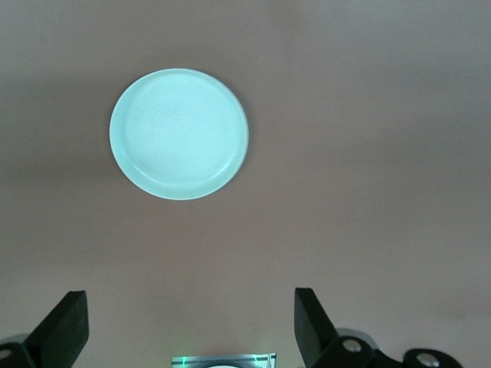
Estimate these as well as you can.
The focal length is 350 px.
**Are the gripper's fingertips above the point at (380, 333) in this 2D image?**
yep

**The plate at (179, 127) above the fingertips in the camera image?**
yep

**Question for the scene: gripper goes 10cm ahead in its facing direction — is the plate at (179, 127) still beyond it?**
yep

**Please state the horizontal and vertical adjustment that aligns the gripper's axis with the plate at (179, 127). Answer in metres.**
left 0.040, up 0.083

